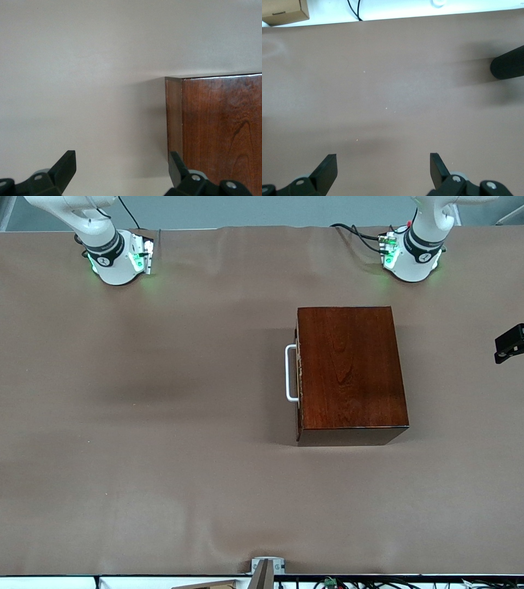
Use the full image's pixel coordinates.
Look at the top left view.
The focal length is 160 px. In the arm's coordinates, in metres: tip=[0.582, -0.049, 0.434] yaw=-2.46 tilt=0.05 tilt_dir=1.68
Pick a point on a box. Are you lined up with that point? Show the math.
Box: pixel (221, 134)
Spot straight below the gripper: (132, 101)
Gap right in the picture ≈ 0.226 m
Gap up in the picture ≈ -0.058 m
Picture right, in the arm's axes = (cos(yaw), sin(yaw)) = (cos(-2.46), sin(-2.46)) = (-0.777, -0.630)
Picture up, in the arm's axes = (-sin(yaw), cos(yaw)) = (0.630, -0.777)
Move = gap right × picture right + gap up × picture up = 0.226 × (-0.777, -0.630) + (-0.058) × (0.630, -0.777) = (-0.212, -0.097) m
New position = tip + move = (0.582, -0.049) + (-0.212, -0.097) = (0.370, -0.146) m
Length of the move = √((-0.212)² + (-0.097)²) = 0.233 m
Lined up (within 0.02 m)? 0.233 ≥ 0.02, so no
